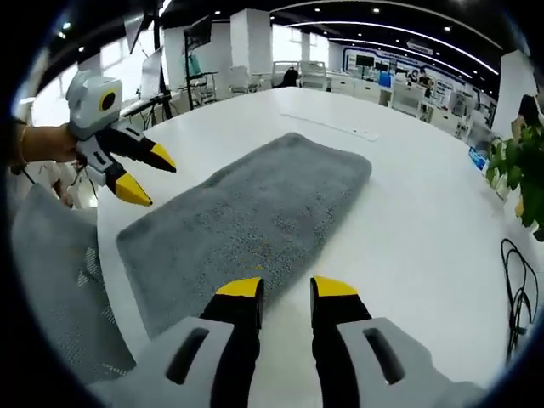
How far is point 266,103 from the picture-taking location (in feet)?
2.16

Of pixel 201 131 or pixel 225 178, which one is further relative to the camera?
pixel 201 131

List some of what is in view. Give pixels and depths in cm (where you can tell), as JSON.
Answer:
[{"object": "towel", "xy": [246, 221], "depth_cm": 19.5}, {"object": "cable", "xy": [514, 297]}]

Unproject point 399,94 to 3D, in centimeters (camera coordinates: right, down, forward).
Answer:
(164.9, -143.6, 178.3)

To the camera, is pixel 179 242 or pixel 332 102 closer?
pixel 179 242

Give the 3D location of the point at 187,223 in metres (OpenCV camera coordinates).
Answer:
(-0.109, 0.030, 0.188)

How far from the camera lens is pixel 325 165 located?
0.28 m

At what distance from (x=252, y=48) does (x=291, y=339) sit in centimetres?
476.9

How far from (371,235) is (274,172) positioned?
156mm

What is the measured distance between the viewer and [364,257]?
169 mm

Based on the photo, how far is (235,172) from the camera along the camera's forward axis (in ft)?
0.85

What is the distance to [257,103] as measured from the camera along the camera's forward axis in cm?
66.8

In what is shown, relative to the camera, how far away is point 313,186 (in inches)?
9.24

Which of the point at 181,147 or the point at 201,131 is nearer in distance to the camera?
the point at 181,147

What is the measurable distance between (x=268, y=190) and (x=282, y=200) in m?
0.03

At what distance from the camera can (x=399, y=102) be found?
182.0cm

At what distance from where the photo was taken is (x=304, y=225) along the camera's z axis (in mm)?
191

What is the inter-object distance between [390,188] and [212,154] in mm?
334
